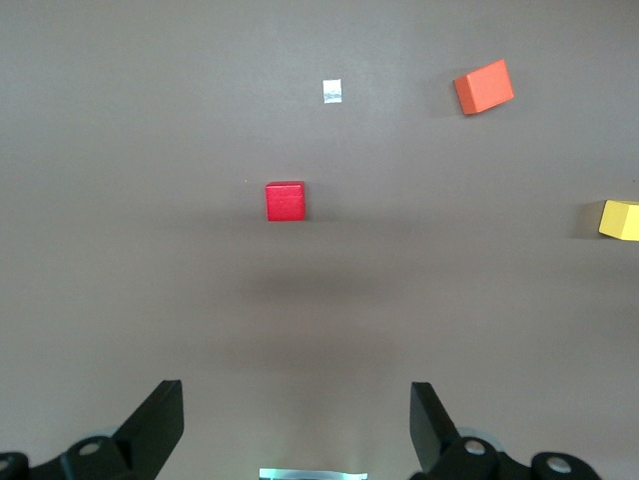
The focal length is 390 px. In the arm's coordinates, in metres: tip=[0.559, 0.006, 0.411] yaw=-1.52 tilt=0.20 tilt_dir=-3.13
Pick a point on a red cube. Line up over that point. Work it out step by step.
Red cube: at (285, 202)
Going straight down, the gripper lands at: (317, 204)
Error right in the picture ~ -0.042 m
Error up in the picture ~ 0.013 m
Picture right, in the arm's axes = (cos(yaw), sin(yaw)) = (cos(-1.52), sin(-1.52)) = (0.051, -0.999)
Picture up, in the arm's axes = (-sin(yaw), cos(yaw)) = (0.999, 0.051)
Move = error right * picture right + error up * picture up = -0.042 * (0.051, -0.999) + 0.013 * (0.999, 0.051) = (0.011, 0.043) m
Target = tip + move = (0.559, 0.006) + (0.011, 0.043) = (0.570, 0.049) m
Distance to move = sqrt(0.011**2 + 0.043**2) = 0.044 m
Lined up to begin with (within 0.02 m)? 0.044 >= 0.02, so no
